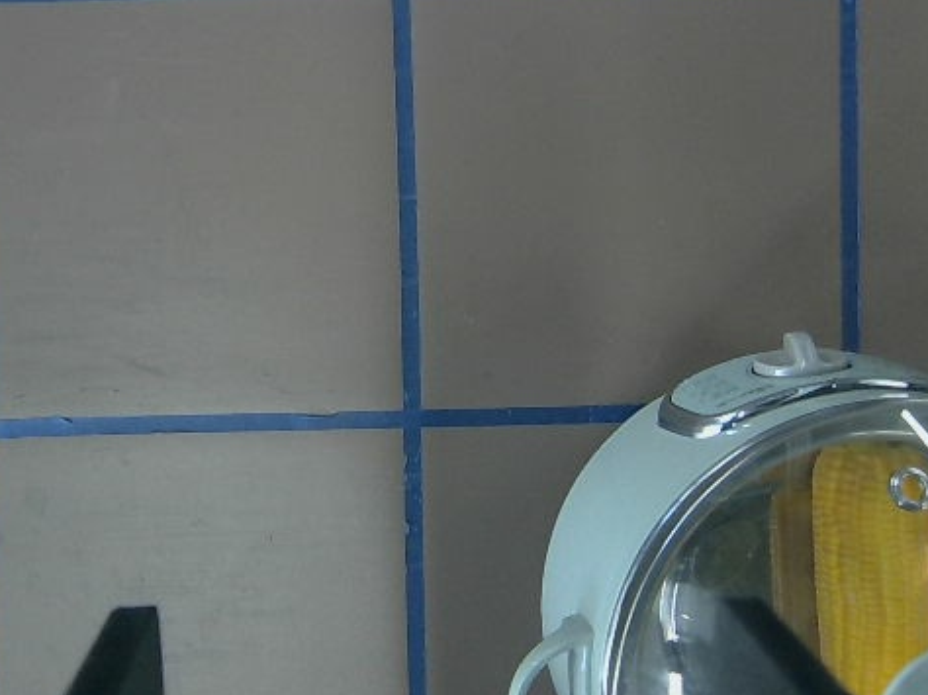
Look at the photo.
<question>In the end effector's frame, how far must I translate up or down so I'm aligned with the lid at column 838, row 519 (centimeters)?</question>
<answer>Down 7.0 centimeters.</answer>
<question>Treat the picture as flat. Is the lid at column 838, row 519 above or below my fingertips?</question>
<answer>Above.</answer>
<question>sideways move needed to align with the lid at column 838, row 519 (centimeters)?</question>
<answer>Right 20.6 centimeters.</answer>
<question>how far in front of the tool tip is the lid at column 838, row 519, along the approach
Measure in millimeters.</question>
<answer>Approximately 246 millimeters.</answer>
